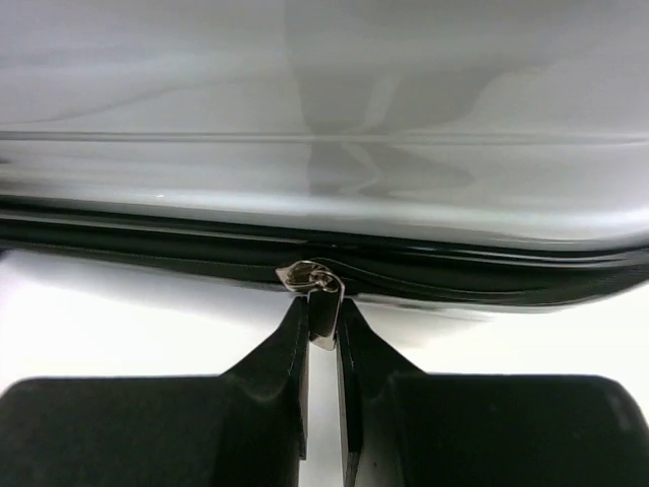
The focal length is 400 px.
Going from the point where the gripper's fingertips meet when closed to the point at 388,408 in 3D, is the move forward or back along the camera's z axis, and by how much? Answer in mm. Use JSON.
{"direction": "back", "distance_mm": 106}

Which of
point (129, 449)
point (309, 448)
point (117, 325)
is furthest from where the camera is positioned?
point (117, 325)

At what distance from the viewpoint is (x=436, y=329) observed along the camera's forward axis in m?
0.22

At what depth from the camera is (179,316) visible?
0.25 metres

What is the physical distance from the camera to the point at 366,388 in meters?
0.07

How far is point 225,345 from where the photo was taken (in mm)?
236

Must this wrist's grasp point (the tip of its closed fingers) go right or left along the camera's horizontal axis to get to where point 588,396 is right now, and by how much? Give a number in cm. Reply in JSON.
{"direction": "right", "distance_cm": 2.4}

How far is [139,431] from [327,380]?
7.42 inches

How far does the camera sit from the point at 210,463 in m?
0.04

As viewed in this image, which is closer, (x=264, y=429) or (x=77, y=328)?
(x=264, y=429)

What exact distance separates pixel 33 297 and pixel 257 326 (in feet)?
0.56

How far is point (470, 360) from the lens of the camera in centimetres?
21.0

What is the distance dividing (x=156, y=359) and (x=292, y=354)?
0.18 m

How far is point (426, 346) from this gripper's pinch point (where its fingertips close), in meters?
0.09

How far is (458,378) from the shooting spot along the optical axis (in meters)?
0.03

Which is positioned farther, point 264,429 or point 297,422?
point 297,422

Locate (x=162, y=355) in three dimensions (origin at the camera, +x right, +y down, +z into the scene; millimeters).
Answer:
(-104, 66, 243)

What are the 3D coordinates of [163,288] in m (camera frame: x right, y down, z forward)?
(-0.110, 0.026, 0.259)

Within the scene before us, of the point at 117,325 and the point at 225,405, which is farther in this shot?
the point at 117,325

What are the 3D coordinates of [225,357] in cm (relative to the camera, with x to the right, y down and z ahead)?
(-6.2, 6.4, 23.3)

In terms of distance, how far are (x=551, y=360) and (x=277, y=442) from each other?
0.633 ft

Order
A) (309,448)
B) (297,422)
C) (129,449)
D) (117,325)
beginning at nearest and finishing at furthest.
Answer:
(129,449), (297,422), (309,448), (117,325)

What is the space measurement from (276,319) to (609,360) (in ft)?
0.57

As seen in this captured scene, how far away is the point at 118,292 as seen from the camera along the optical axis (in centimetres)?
26.6

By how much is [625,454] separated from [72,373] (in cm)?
29.9

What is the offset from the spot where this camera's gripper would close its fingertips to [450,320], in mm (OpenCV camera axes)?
(67, 17, 68)

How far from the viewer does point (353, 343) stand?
0.10 m
